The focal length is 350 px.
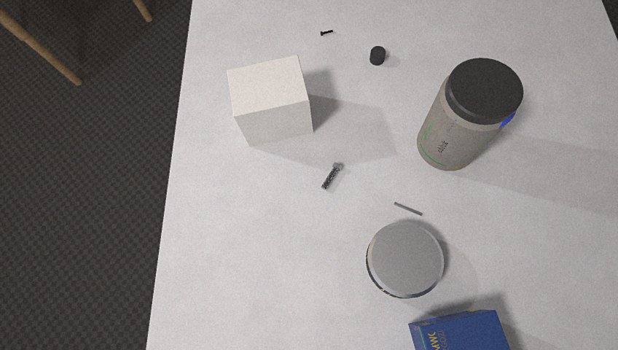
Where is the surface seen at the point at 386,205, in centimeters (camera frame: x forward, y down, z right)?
(45.4, 3.9, 10.0)

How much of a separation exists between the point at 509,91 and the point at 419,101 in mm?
165

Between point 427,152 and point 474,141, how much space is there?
0.076 metres

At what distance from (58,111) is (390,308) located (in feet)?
4.720

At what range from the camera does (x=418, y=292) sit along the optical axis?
1.252 ft

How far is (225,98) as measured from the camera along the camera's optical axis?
1.731ft

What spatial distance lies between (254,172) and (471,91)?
282 mm

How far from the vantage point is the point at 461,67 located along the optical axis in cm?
35.7

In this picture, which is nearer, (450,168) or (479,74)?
(479,74)

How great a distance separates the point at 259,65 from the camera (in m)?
0.439

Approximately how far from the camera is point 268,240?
1.471 ft

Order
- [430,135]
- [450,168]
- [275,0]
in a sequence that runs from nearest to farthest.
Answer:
[430,135] < [450,168] < [275,0]

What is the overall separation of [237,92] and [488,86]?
0.277 metres

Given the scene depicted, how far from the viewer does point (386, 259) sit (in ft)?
1.300

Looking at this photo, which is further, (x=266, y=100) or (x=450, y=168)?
(x=450, y=168)

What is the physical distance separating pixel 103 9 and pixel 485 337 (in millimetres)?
1777

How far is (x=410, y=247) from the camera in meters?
0.399

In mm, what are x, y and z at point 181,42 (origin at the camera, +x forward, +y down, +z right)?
(1401, -527, -510)

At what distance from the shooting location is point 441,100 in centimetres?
36.7

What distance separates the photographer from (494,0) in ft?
1.827

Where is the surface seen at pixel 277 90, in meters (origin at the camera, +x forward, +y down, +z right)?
(0.425, -0.103, -0.038)

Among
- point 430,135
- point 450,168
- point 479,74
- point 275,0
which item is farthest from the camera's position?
point 275,0

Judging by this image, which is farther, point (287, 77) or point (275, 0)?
point (275, 0)
